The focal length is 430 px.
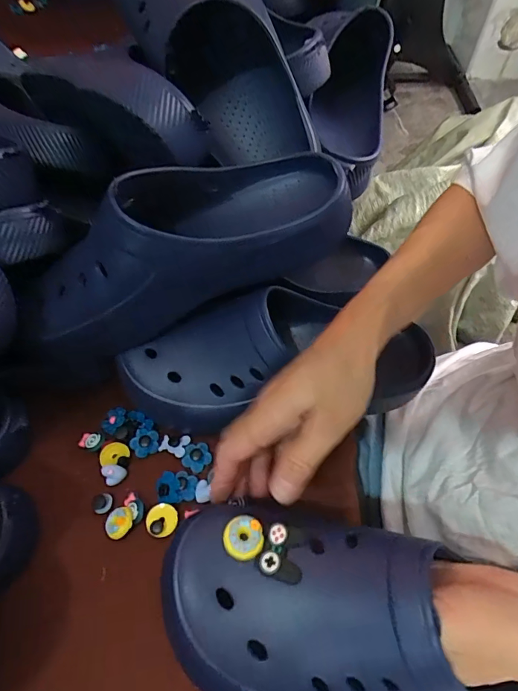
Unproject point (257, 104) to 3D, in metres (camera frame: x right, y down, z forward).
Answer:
(-0.002, -0.224, 0.397)

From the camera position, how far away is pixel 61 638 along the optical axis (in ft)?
1.012

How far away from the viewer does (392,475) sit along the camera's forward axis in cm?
41.4

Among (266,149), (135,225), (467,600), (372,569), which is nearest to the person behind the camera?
(467,600)

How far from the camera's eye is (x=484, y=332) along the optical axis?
76.6 cm

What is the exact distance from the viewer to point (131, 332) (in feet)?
1.136

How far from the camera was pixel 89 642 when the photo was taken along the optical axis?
1.004 ft

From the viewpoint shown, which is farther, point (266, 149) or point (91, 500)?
point (266, 149)

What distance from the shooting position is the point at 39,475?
1.207ft

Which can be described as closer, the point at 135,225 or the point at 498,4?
the point at 135,225

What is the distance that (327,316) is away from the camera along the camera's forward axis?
39.3 centimetres

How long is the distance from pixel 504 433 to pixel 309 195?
25.4 centimetres

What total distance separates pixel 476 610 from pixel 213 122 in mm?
413

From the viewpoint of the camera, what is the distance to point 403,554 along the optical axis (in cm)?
24.2

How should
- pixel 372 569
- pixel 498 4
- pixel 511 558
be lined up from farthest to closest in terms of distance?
pixel 498 4 > pixel 511 558 > pixel 372 569

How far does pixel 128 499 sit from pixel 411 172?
832 mm

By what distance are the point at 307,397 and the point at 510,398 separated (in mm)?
232

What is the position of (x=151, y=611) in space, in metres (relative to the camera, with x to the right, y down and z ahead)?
(-0.079, 0.196, 0.315)

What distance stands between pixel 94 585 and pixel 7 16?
932 mm

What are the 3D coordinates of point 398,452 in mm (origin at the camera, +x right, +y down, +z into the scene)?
(138, 106, 423)

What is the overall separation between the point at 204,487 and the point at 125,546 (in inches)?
2.91

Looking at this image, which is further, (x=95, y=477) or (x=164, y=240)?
(x=95, y=477)

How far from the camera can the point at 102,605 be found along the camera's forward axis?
0.318m
